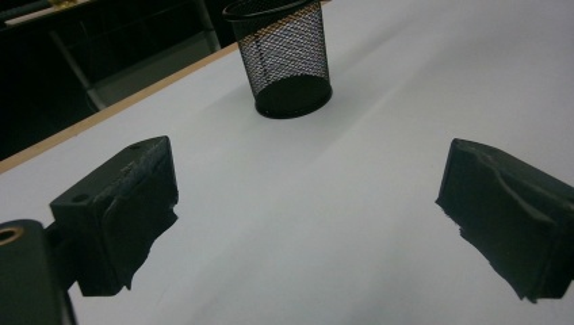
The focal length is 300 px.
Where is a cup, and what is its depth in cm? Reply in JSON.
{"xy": [291, 61], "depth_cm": 25.7}
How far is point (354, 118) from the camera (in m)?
0.268
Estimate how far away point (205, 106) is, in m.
0.352
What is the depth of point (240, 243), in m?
0.187
